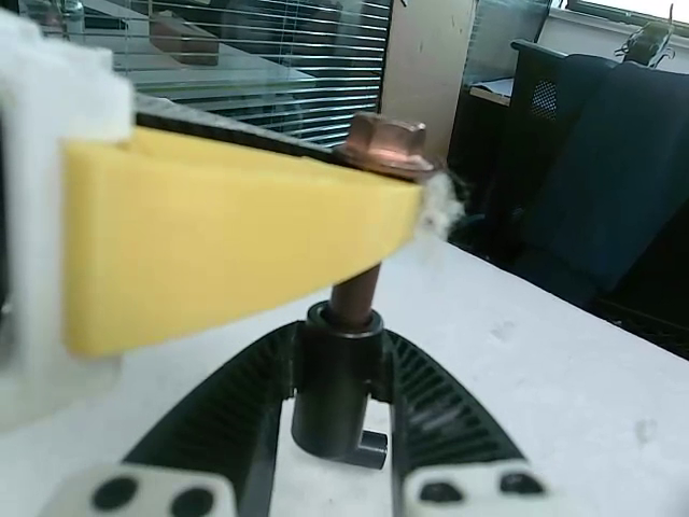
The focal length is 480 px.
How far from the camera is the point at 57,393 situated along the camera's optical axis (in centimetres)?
6.4

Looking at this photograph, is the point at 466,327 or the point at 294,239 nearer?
the point at 294,239

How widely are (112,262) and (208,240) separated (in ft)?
0.040

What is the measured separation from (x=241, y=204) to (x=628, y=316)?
0.664 m

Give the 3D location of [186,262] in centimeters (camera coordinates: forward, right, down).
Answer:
(6.8, -2.4, 0.0)

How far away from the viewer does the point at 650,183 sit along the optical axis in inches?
17.74

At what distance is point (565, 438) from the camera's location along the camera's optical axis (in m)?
0.305

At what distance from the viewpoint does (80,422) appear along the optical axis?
24.3 centimetres

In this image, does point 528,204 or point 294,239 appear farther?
point 528,204

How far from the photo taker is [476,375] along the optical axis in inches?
13.43

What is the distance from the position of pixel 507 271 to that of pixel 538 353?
0.131 meters

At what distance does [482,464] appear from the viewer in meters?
0.083

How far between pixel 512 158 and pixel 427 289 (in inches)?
10.04

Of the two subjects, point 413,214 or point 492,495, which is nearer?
point 492,495

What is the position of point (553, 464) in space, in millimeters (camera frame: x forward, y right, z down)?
(284, 114, 120)

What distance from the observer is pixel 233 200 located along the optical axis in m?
0.068

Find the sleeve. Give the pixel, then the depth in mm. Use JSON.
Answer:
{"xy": [335, 404], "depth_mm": 122}

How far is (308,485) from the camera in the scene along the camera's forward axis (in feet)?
0.788
